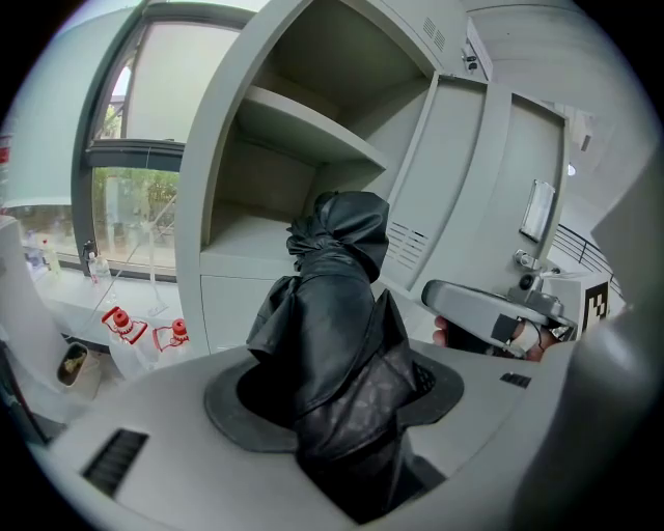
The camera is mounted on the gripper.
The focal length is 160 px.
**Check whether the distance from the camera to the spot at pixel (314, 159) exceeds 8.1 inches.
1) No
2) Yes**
2

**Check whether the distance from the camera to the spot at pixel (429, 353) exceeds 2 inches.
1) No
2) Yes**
2

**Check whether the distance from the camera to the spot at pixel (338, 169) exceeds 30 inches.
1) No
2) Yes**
1

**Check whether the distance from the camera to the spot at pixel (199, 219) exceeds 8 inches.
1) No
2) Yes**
1

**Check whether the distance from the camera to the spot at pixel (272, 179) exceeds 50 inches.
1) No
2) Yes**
1

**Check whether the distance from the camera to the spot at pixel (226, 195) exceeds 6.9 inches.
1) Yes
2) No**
1

